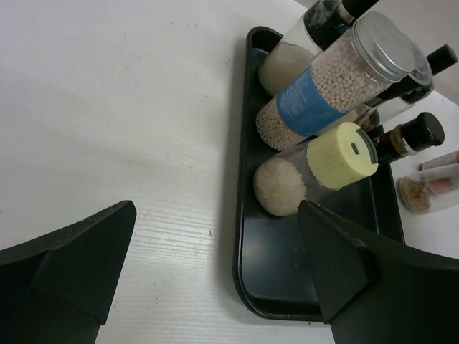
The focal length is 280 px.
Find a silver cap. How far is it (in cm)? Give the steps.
Position in the image: (381, 44)
Opposite edges: (357, 20), (409, 72)
Span in the image = sqrt((409 - 357)^2 + (72 - 20)^2) = 74 px
Actual span ≈ 5.6 cm
Depth = focal length * actual span / span in the image = 280 * 5.6 / 74 = 21.2 cm
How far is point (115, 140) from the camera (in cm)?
23.9
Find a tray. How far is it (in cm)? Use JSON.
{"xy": [273, 281], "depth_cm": 26.4}
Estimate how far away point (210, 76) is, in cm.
31.7
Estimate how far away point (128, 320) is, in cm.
19.8
